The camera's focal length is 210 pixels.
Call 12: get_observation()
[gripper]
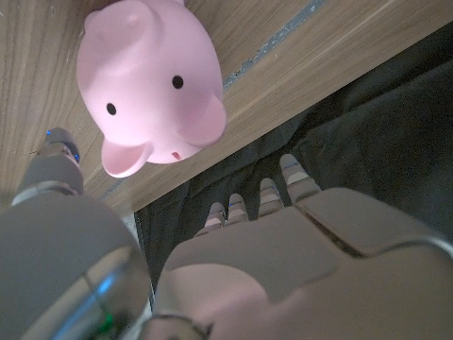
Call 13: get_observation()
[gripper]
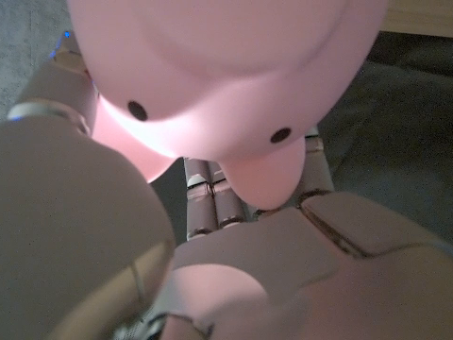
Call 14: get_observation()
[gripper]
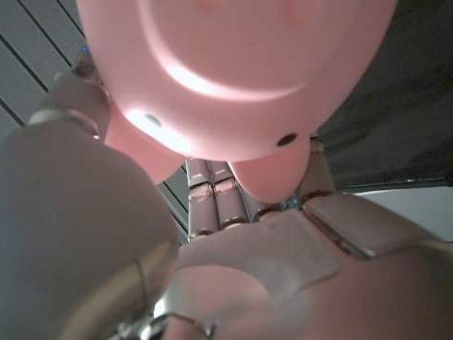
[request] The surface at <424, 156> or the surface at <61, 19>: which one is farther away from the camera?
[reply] the surface at <61, 19>
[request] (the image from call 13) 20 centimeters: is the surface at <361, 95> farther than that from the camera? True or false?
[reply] true
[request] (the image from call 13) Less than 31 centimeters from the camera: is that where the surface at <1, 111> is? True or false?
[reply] false
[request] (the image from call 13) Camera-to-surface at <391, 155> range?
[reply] around 44.0 centimeters
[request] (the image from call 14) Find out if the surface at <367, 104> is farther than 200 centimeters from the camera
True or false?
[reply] false
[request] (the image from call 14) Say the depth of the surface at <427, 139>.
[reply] around 68.9 centimeters
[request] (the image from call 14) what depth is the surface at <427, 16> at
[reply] around 54.2 centimeters
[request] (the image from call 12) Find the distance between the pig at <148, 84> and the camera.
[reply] around 12.9 centimeters
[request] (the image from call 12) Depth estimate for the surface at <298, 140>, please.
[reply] around 53.4 centimeters
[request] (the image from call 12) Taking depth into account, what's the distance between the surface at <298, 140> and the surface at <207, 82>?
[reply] around 42.7 centimeters
